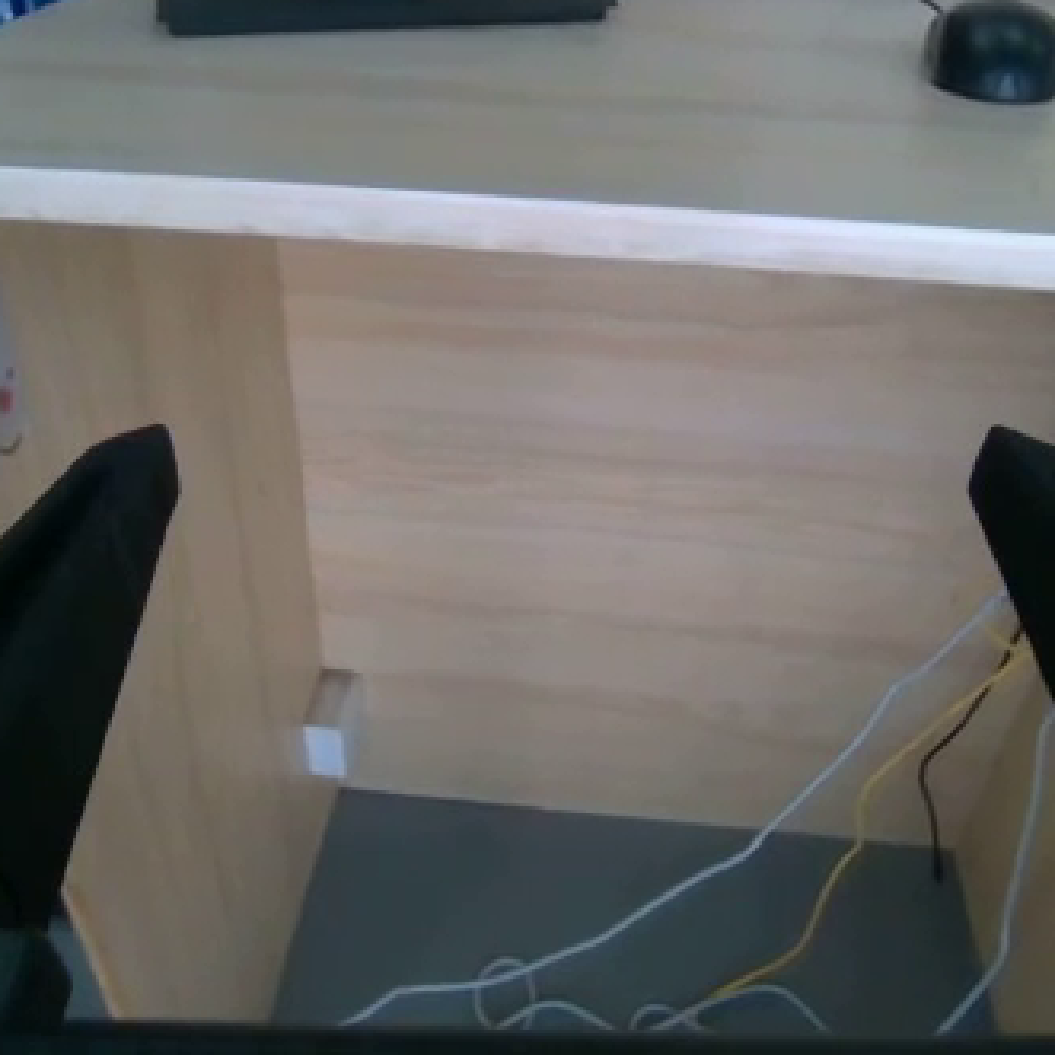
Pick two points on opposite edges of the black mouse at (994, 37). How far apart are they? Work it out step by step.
Actual size ~ 4.0 cm
Edges: (994, 1), (994, 100)
Size in pixels = 100 - 1 = 99 px
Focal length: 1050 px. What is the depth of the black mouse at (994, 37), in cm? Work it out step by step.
Distance from the camera = focal length * actual size / size in pixels = 1050 * 4.0 / 99 = 42.4 cm
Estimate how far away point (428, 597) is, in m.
1.044
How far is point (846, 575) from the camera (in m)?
0.958
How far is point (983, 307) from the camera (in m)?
0.791
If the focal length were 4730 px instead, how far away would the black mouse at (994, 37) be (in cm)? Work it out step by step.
Distance from the camera = focal length * actual size / size in pixels = 4730 * 4.0 / 99 = 191.1 cm
